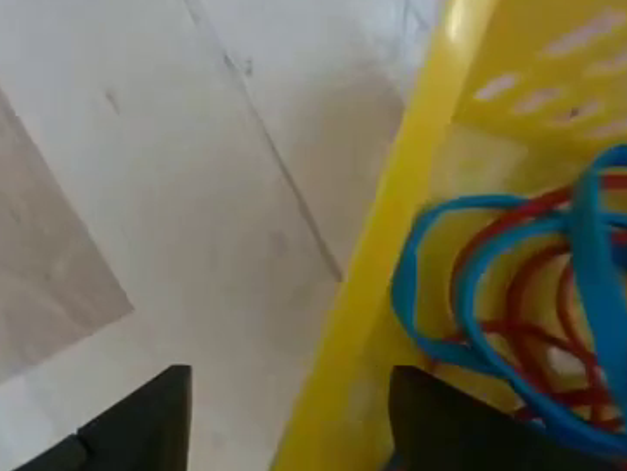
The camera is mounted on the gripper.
Check: the yellow basket at 581,64 lies to the left of the end effector? (yes/no)
no
Depth of the yellow basket at 581,64 from the viewer? Use a full sentence.
The range from the camera to the yellow basket at 581,64 is 0.096 m.
To point directly at the yellow basket at 581,64, which way does the arm need to shift in the wrist camera view, upward or downward? Use a full sentence.
To point straight at the yellow basket at 581,64, the robot's hand shifts in its camera picture up.
